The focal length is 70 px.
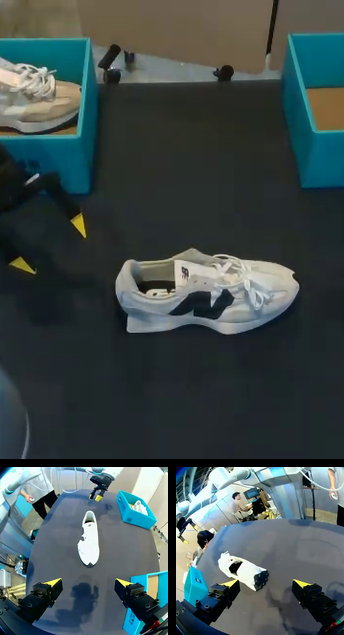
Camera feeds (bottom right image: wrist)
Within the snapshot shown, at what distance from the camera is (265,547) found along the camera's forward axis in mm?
354

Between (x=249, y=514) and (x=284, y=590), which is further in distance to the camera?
(x=249, y=514)

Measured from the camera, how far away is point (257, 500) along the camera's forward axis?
2077 millimetres

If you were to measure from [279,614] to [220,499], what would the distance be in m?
2.086

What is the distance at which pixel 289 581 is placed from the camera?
0.219 metres

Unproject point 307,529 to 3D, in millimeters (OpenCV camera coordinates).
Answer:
(230, -106, 298)

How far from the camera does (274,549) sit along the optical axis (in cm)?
32.2

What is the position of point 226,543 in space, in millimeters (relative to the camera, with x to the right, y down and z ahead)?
(-288, -64, 582)

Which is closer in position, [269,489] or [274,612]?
[274,612]

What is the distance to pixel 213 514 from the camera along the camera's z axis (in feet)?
5.457

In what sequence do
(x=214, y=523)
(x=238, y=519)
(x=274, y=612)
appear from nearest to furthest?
1. (x=274, y=612)
2. (x=214, y=523)
3. (x=238, y=519)

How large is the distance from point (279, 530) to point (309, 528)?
15.9cm

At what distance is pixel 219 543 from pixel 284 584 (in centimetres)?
68.8

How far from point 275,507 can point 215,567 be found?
2048 mm

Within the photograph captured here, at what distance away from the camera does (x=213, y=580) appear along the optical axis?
1.329 feet

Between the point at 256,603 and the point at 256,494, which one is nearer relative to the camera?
the point at 256,603

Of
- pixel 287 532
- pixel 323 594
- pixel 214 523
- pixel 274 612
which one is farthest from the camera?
pixel 214 523

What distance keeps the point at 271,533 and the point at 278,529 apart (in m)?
0.045

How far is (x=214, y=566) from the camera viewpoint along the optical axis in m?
0.491

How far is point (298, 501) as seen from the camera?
52.1 cm

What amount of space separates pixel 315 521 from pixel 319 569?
0.895 ft

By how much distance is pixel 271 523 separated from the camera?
45.2cm

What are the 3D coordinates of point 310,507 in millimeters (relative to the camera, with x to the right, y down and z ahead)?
(1392, -1271, 1454)
